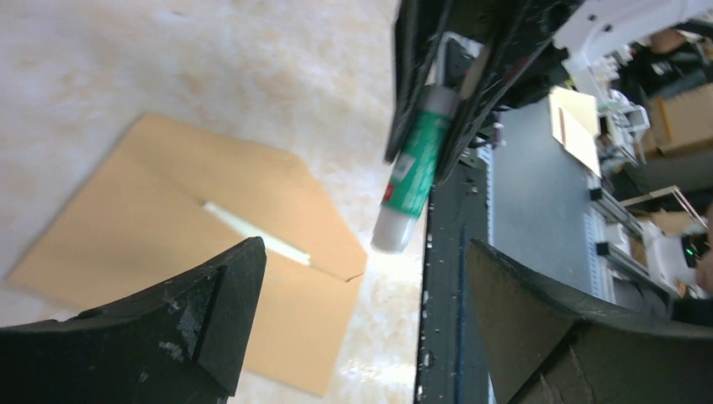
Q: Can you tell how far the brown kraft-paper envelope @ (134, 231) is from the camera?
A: Approx. 0.231 metres
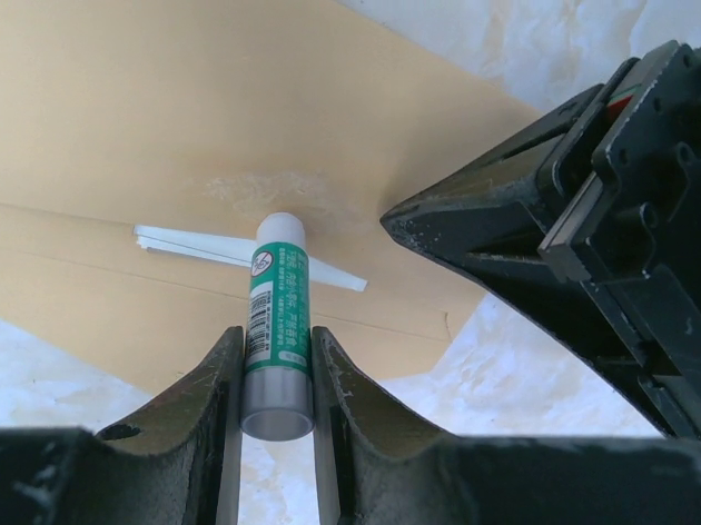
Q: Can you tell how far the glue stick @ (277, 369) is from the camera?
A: Approx. 0.105 metres
